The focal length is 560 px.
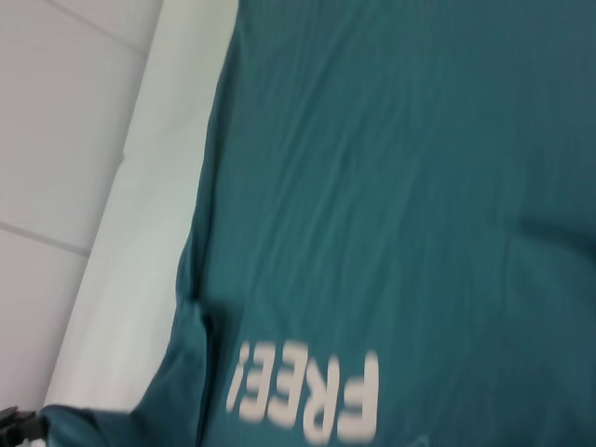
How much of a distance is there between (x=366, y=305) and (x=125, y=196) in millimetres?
646

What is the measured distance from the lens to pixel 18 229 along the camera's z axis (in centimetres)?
91.5

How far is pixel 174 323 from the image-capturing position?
0.593 m

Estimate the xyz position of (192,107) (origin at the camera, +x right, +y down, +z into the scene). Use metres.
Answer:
(-0.159, -0.168, 0.805)

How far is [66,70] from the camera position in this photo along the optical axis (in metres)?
0.999

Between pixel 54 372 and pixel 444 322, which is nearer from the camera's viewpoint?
pixel 444 322

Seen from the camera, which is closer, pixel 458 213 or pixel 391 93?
pixel 458 213

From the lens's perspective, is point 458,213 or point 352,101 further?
point 352,101

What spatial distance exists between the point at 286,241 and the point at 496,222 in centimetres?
21.2

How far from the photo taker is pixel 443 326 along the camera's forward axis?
32.7cm

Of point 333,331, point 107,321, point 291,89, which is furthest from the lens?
point 107,321

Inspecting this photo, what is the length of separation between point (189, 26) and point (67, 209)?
0.370 metres

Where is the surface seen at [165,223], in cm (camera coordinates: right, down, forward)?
(-18.2, -0.2, 74.3)

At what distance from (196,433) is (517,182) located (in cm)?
34.7

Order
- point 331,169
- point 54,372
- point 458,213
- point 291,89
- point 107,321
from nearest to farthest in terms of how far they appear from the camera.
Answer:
point 458,213 < point 331,169 < point 291,89 < point 107,321 < point 54,372

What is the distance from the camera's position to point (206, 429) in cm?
49.5

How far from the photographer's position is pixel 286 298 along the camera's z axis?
46.3 centimetres

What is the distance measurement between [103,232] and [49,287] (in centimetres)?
12.2

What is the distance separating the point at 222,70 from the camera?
718 mm

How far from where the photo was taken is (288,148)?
0.538m

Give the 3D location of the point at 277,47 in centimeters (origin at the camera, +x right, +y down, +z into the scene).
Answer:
(-3.0, -19.8, 62.8)

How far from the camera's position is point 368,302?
38.4 centimetres

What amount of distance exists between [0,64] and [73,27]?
15.1 centimetres
